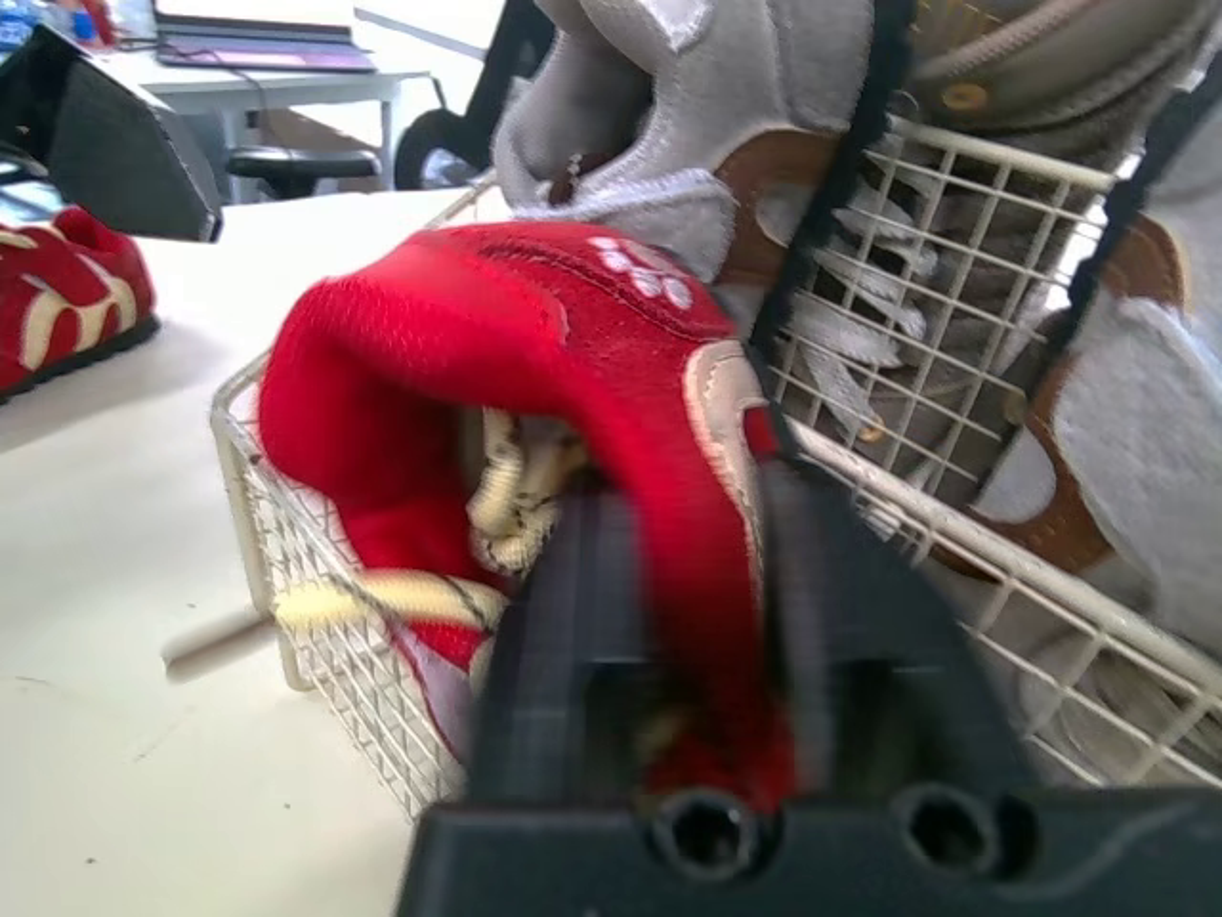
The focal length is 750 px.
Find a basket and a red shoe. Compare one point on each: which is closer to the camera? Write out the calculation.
Basket: at (1066, 650), depth ≈ 11.2 cm
Red shoe: at (73, 277), depth ≈ 37.4 cm
Comparison: 11.2 < 37.4
Closer to the camera: basket
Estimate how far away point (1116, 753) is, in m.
0.112
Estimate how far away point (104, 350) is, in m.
0.389
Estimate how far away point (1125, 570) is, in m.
0.116
